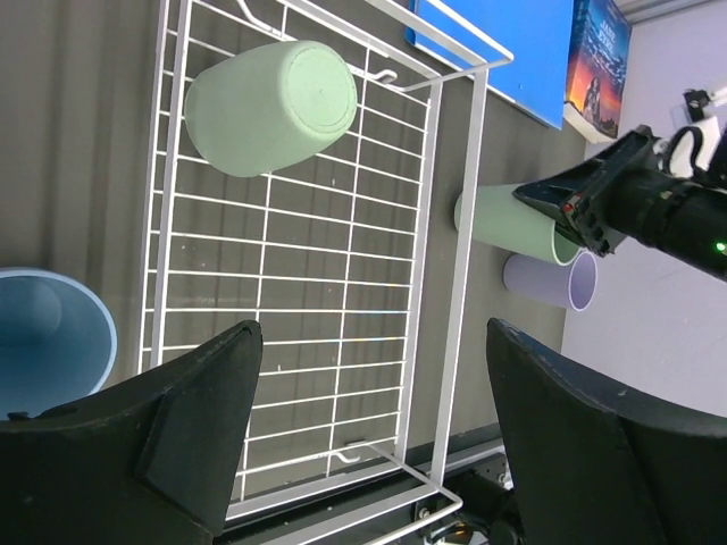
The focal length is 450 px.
Q1. teleop here, will the green cup at pixel <273, 108> fit between the pads at 99 mm open? True or false?
A1. true

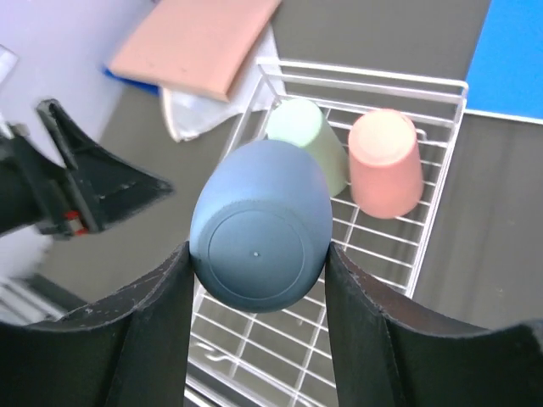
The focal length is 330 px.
Q2. teleop here, will the light blue cup at pixel <259, 225> fit between the pads at 110 mm open? True or false?
A2. true

